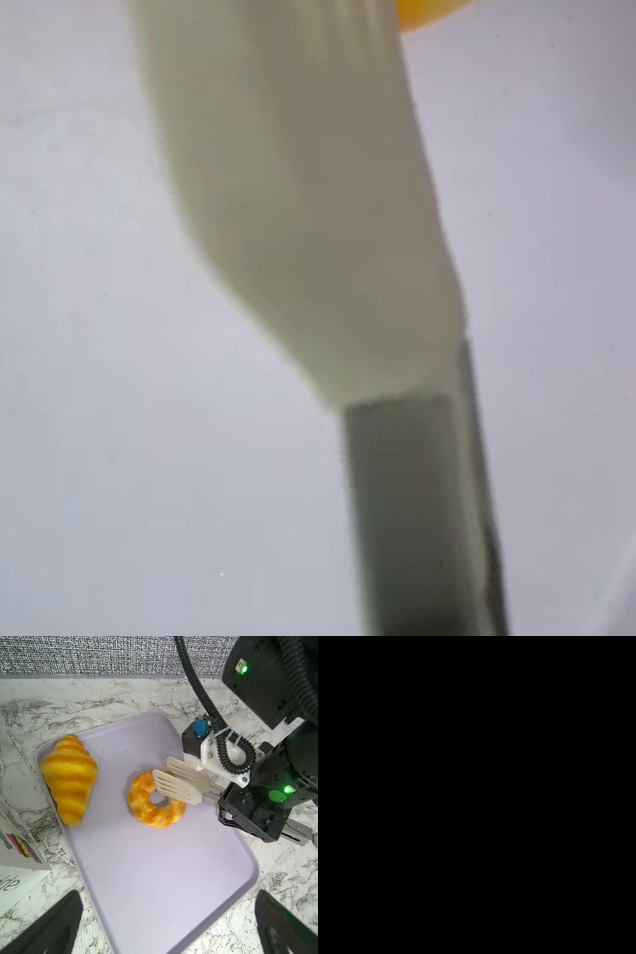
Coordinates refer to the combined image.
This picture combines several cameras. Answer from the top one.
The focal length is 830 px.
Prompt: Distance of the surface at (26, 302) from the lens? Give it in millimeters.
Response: Close to 161 millimeters.

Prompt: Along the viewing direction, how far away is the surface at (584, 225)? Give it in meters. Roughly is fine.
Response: 0.13 meters from the camera.

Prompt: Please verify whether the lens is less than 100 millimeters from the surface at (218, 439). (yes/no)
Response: no

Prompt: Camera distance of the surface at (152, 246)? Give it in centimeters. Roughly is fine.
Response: The camera is 15 centimeters from the surface at (152, 246).

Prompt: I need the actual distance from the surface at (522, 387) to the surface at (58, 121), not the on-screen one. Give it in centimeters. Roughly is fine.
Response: Roughly 8 centimeters.

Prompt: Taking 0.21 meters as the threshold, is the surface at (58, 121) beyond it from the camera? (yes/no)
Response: no

